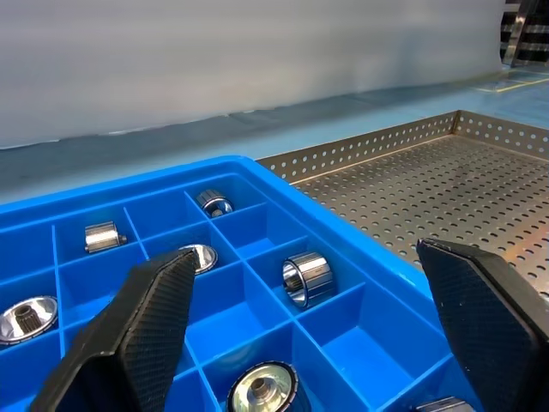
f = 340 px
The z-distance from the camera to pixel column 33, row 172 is 17 in.
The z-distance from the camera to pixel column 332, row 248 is 8 in.
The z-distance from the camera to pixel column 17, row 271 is 9 in.
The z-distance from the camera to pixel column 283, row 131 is 22 in.
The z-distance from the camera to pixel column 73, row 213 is 10 in.
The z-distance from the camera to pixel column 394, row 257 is 7 in.
